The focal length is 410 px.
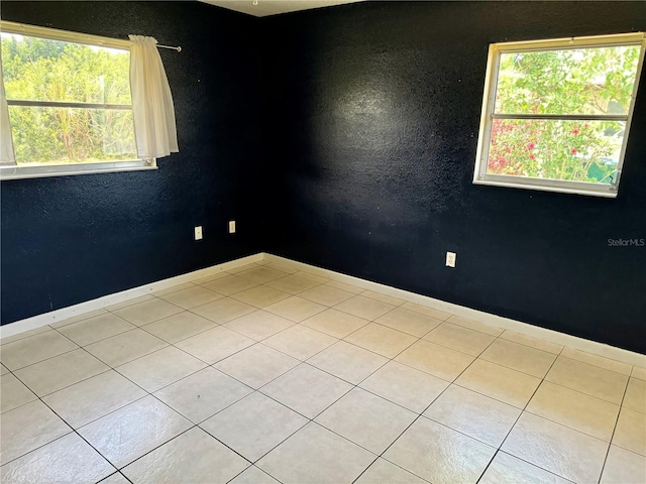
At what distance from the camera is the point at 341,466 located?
1.73 m

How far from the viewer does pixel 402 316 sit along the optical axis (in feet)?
10.4

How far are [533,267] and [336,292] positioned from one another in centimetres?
156

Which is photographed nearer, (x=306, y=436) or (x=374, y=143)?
(x=306, y=436)

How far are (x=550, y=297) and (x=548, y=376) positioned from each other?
592mm

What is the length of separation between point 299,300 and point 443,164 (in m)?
1.56

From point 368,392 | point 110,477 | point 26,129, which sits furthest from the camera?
point 26,129

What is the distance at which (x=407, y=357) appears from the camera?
2578 millimetres

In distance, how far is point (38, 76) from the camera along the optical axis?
8.68ft

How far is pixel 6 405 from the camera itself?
6.73 ft

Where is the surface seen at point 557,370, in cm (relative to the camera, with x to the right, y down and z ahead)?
(139, 76, 246)

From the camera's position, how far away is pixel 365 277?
3693mm

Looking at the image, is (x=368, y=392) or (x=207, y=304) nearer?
(x=368, y=392)

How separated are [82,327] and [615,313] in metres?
3.50

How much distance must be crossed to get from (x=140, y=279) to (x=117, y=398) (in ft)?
4.75

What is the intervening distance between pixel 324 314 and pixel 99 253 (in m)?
1.76

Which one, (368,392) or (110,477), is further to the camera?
(368,392)

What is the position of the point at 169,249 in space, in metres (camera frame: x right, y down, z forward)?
(-1.33, 0.07, 3.59)

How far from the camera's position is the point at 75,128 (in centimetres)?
288

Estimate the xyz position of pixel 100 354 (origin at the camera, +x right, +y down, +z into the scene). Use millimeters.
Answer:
(-1361, 688, 2537)

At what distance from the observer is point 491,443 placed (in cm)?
188

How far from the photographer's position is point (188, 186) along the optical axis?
363cm

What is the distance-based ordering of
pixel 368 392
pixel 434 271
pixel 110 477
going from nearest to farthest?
1. pixel 110 477
2. pixel 368 392
3. pixel 434 271
